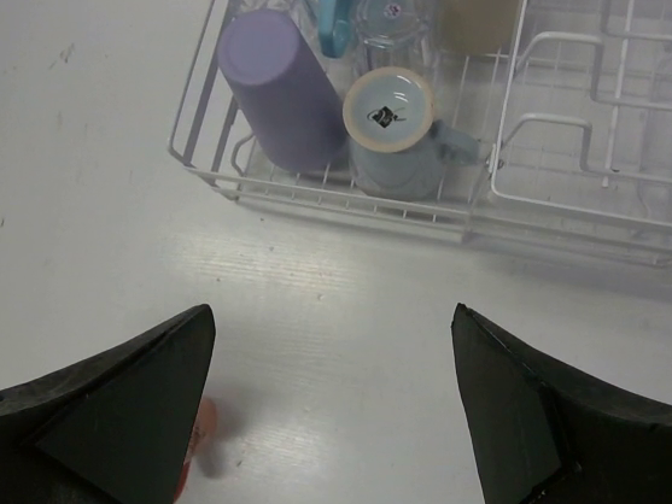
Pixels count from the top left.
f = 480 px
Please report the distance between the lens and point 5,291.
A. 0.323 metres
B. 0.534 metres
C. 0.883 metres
B
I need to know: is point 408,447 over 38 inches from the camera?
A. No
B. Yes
A
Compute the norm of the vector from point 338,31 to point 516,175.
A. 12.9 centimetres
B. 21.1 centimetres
B
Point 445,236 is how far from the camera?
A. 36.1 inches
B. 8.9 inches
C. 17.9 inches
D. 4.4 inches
C
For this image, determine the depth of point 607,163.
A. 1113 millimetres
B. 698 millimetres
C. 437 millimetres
C
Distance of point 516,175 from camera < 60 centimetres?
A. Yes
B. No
A
